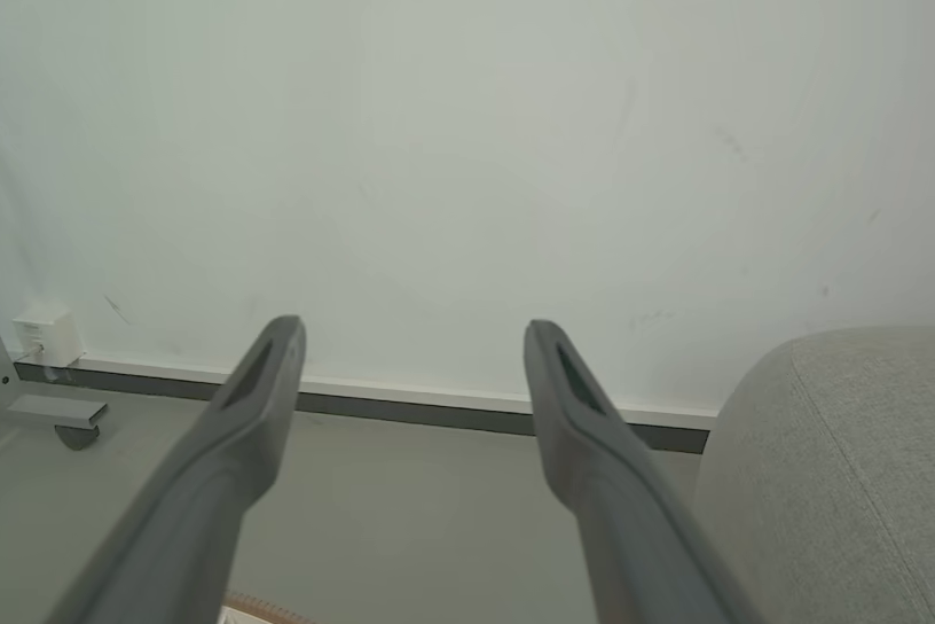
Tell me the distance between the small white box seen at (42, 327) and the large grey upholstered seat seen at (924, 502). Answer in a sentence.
My estimate is 43.8 inches.
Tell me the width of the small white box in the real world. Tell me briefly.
About 3.8 inches, judging by the image.
